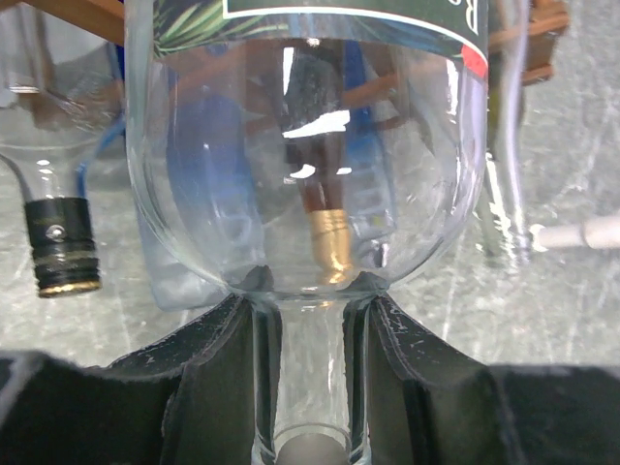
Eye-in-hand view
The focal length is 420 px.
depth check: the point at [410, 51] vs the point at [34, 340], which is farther The point at [34, 340].
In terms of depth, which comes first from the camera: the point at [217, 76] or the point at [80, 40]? The point at [217, 76].
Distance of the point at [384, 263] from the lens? 95 mm.
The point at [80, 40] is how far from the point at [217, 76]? 189 mm.
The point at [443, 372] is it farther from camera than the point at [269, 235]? No.
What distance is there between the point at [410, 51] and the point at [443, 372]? 62 mm.
